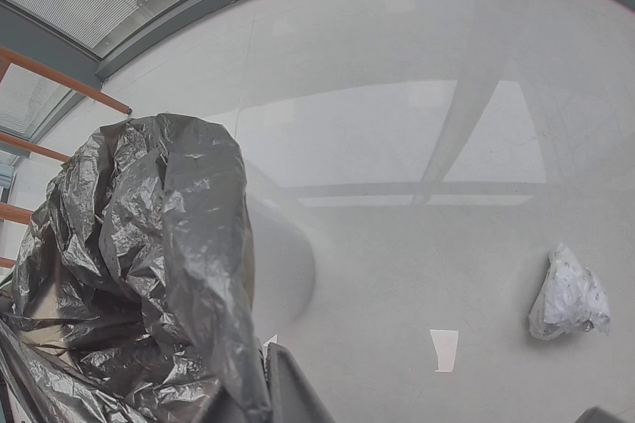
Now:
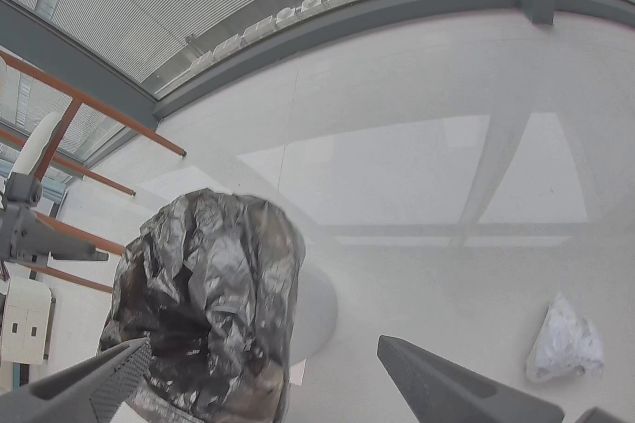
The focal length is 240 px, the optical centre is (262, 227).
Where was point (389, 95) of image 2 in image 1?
[360, 29]
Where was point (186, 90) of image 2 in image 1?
[132, 43]
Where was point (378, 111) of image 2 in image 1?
[348, 46]
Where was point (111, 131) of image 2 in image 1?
[54, 99]
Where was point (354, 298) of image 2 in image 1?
[332, 254]
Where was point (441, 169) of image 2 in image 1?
[424, 105]
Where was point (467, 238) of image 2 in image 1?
[458, 182]
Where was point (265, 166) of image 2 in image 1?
[220, 112]
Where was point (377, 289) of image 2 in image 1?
[358, 243]
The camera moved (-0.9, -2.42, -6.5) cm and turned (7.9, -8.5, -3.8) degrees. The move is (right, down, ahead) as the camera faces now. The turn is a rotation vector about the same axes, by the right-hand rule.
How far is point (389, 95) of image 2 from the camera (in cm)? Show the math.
In image 1: (360, 29)
Lens distortion: too large to triangulate
Estimated depth: about 40.9 cm
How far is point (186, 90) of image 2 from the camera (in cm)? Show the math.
In image 1: (132, 43)
Lens distortion: too large to triangulate
Estimated depth: about 88.3 cm
